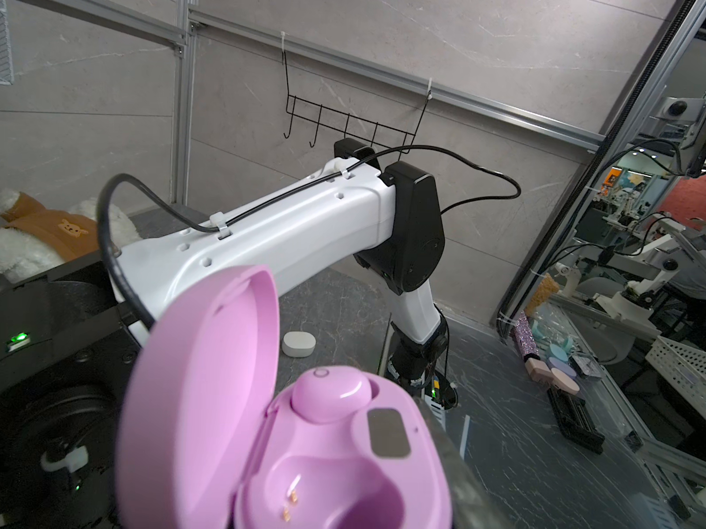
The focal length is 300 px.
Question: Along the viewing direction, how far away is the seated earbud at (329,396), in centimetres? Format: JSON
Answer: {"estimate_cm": 7.6}

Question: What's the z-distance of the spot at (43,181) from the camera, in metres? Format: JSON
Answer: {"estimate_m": 0.573}

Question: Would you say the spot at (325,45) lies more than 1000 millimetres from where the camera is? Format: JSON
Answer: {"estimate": false}

